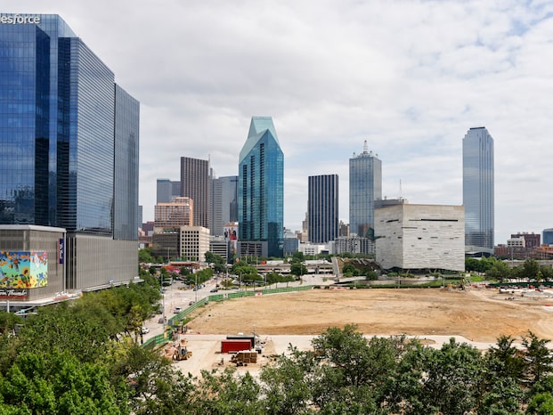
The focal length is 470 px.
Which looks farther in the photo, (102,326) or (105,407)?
(102,326)

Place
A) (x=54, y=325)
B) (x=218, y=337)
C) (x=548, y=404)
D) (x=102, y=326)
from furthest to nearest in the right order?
1. (x=218, y=337)
2. (x=102, y=326)
3. (x=54, y=325)
4. (x=548, y=404)

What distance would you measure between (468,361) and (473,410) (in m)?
3.70

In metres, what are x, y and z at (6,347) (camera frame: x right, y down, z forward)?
(-20.92, 10.91, 37.67)

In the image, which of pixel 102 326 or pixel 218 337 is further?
pixel 218 337

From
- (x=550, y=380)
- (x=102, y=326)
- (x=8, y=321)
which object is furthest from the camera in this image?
(x=8, y=321)

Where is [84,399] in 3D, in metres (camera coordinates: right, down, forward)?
(-10.56, 10.57, 26.48)

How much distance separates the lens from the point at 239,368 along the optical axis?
56738 mm

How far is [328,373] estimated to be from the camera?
30.2 metres

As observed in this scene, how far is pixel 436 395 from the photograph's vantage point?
2816cm

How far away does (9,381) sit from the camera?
1104 inches

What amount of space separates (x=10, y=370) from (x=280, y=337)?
172 ft

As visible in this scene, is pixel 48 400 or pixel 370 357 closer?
pixel 48 400

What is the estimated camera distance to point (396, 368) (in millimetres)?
31768

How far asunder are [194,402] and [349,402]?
9246 millimetres

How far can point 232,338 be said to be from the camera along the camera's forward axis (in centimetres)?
6696

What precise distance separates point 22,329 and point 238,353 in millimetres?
24901

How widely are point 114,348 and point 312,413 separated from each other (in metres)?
23.5

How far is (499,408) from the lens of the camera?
81.5ft

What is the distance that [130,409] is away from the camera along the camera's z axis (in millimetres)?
30597

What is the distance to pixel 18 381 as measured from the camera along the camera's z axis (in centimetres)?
2671

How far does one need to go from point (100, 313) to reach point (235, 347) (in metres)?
18.1

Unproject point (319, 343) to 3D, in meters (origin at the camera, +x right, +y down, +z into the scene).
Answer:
(3.36, 10.60, 36.61)
